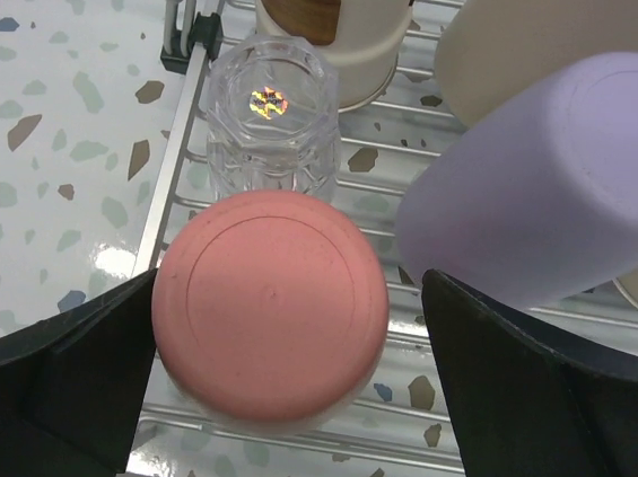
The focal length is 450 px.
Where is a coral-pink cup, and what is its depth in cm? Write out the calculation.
Pixel: (271, 299)
Edge pixels: (270, 191), (270, 432)
Size in the image = 432 - 191 = 241 px
True size: about 5.4 cm
Depth = focal length * true size / size in the image = 450 * 5.4 / 241 = 10.1 cm
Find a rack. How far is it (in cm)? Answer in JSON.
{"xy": [394, 430], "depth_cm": 23.2}
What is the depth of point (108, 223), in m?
0.26
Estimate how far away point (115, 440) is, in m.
0.11
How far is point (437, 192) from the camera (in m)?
0.17
